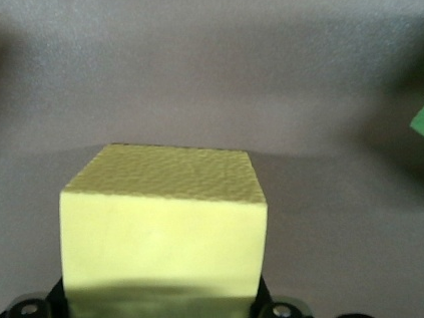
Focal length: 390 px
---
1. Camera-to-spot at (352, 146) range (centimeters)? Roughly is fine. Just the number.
17
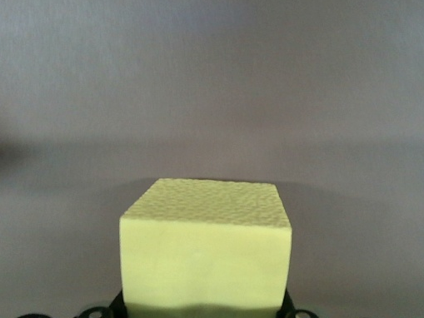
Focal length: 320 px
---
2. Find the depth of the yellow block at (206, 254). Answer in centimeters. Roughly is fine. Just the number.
11
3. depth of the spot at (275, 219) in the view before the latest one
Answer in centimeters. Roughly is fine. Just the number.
18
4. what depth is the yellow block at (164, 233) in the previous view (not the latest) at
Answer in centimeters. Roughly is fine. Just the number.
11
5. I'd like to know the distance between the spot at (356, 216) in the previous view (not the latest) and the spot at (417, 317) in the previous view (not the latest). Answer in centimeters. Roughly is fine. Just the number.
6
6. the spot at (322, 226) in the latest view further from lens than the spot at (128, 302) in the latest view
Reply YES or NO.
YES
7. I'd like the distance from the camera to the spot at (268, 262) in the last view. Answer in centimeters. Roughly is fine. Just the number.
11
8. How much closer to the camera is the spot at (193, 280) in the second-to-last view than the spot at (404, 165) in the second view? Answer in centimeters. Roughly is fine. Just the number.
6
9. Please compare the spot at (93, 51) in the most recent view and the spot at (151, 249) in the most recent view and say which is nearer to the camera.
spot at (151, 249) in the most recent view
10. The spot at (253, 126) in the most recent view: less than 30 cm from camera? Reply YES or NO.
YES
